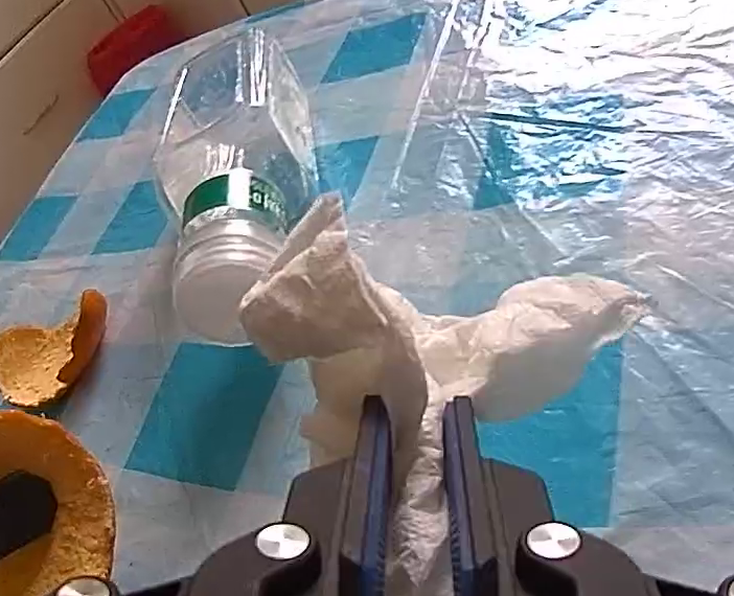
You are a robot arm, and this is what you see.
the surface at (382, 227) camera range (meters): 0.238
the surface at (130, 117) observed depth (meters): 0.429
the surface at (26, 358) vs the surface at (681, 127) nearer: surface at (681, 127)
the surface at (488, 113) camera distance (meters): 0.255
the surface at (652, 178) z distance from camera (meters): 0.193
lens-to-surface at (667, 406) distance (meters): 0.144
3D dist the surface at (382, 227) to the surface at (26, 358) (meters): 0.173
